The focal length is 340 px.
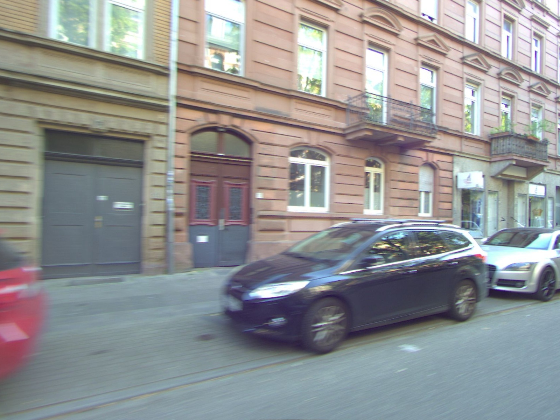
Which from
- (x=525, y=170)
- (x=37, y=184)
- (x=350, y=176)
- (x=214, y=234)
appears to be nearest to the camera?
(x=37, y=184)

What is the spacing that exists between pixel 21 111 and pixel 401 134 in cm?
984

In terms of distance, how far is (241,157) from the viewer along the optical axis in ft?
31.6

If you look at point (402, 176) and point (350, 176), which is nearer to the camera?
point (350, 176)

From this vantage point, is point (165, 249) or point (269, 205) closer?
point (165, 249)

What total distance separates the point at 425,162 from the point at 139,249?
10742 millimetres

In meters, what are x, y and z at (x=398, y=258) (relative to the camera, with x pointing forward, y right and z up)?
(4.60, 1.61, -0.63)

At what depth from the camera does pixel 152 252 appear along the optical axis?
8.18 m

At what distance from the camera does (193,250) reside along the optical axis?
8.96 meters

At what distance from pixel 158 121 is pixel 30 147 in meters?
2.53

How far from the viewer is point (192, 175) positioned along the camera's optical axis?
9.02m

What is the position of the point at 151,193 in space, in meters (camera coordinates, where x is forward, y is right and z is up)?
(8.12, -2.97, 0.36)

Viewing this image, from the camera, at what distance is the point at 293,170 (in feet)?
43.2

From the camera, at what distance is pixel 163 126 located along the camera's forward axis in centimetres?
832

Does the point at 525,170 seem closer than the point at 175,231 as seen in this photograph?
No

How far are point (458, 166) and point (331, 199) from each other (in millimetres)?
6600

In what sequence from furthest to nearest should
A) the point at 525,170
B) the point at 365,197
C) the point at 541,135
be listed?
the point at 541,135 → the point at 525,170 → the point at 365,197

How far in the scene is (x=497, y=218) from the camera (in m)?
15.6

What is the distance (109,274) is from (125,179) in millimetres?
2105

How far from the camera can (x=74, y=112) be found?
744 cm

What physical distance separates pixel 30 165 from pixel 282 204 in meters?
5.87

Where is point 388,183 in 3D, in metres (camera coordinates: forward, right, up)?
(12.12, 3.88, 0.91)

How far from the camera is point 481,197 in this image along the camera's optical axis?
14.8m
